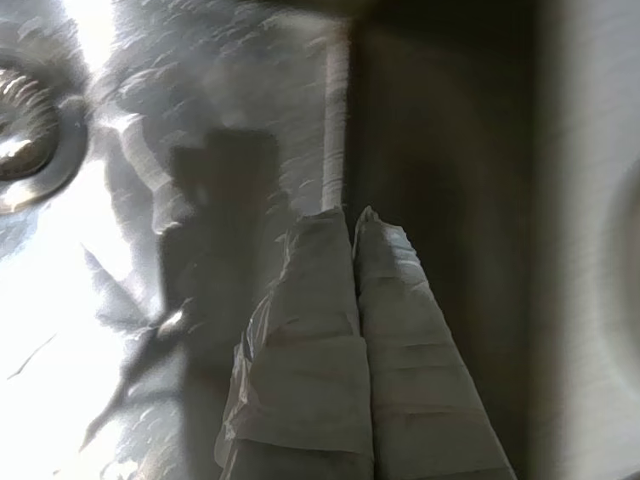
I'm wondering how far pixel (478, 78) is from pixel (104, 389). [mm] I'd say 304 mm.
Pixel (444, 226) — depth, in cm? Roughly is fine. Its depth is about 30 cm.
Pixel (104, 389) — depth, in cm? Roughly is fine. 36 cm.
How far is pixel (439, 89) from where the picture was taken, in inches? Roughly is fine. Around 12 in.
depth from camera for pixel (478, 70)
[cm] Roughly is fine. I'd say 28 cm.
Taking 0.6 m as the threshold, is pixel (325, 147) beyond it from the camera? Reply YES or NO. NO
